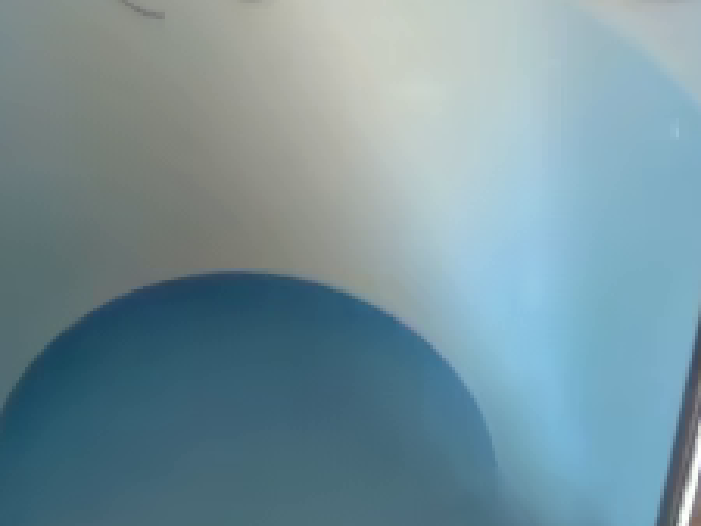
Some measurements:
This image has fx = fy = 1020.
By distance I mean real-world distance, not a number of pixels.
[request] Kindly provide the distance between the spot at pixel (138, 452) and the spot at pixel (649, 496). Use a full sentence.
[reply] The actual distance between the spot at pixel (138, 452) and the spot at pixel (649, 496) is close to 41 millimetres.
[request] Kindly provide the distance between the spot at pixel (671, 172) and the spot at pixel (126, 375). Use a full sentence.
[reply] The actual distance between the spot at pixel (671, 172) and the spot at pixel (126, 375) is close to 43 millimetres.
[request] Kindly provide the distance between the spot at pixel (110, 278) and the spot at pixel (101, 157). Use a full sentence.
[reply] The actual distance between the spot at pixel (110, 278) and the spot at pixel (101, 157) is close to 9 millimetres.
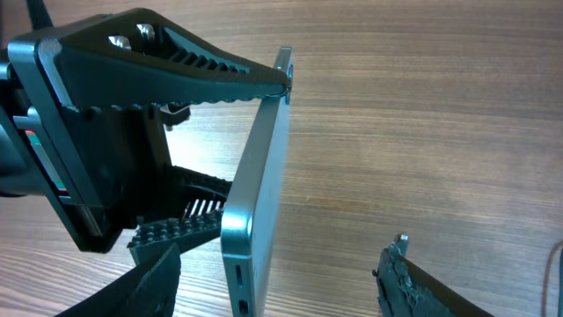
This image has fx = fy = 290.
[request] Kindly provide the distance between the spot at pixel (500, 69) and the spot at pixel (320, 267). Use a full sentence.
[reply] The actual distance between the spot at pixel (500, 69) and the spot at pixel (320, 267) is close to 392 millimetres.
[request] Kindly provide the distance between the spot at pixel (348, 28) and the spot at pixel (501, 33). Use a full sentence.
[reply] The actual distance between the spot at pixel (348, 28) and the spot at pixel (501, 33) is close to 230 millimetres.
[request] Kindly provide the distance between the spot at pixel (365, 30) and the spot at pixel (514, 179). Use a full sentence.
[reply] The actual distance between the spot at pixel (365, 30) and the spot at pixel (514, 179) is close to 309 millimetres.
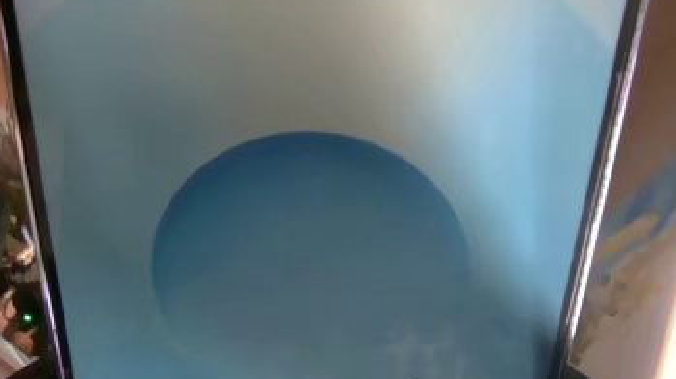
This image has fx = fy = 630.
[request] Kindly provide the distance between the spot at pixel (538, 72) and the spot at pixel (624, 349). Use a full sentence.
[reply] The actual distance between the spot at pixel (538, 72) and the spot at pixel (624, 349) is close to 3329 millimetres.
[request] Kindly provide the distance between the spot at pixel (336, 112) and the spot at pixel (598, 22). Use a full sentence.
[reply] The actual distance between the spot at pixel (336, 112) and the spot at pixel (598, 22) is close to 30 millimetres.
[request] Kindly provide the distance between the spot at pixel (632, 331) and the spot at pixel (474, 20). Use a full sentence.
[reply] The actual distance between the spot at pixel (632, 331) and the spot at pixel (474, 20) is close to 3343 millimetres.
